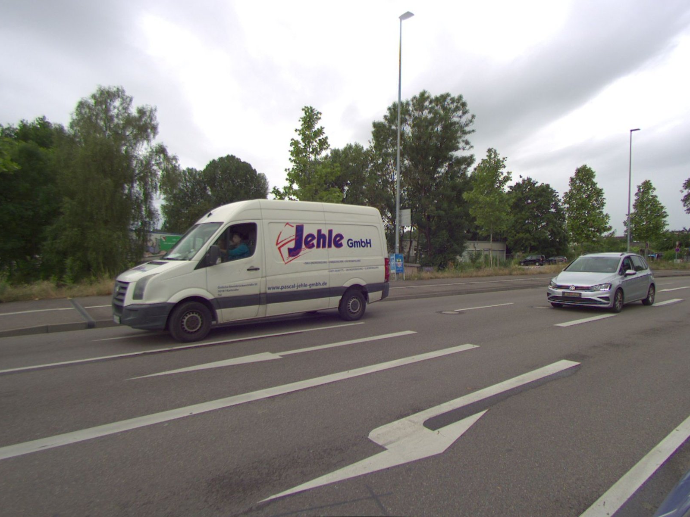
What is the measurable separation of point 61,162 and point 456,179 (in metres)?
33.9

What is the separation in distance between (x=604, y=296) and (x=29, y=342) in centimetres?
1246

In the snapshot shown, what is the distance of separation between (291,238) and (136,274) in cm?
291

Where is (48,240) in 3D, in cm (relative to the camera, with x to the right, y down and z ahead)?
(-2260, -134, 3373)

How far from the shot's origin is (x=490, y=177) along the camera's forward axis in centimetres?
2652

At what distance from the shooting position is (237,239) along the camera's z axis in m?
8.05

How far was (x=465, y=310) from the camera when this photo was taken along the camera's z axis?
442 inches

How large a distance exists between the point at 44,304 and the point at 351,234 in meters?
7.89

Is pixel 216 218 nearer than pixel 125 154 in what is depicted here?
Yes

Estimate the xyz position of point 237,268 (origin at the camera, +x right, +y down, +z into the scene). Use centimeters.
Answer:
(-199, 18, 805)

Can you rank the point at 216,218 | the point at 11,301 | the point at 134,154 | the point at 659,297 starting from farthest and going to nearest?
the point at 134,154 > the point at 659,297 > the point at 11,301 > the point at 216,218

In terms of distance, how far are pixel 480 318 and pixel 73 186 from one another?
33.5 metres

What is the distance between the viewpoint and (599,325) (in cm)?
866

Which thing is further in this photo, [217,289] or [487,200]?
[487,200]

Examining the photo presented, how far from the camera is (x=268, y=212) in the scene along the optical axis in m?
8.59

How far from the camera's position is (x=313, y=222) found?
9206mm

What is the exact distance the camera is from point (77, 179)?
32.9 meters

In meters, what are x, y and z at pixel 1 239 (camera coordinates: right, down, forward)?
(-25.54, -1.37, 33.00)

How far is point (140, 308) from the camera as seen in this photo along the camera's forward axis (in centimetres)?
732

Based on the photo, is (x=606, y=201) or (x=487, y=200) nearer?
(x=487, y=200)

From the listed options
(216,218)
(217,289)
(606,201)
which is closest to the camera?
(217,289)

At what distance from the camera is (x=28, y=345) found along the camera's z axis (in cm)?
726

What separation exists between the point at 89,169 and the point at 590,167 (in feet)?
127
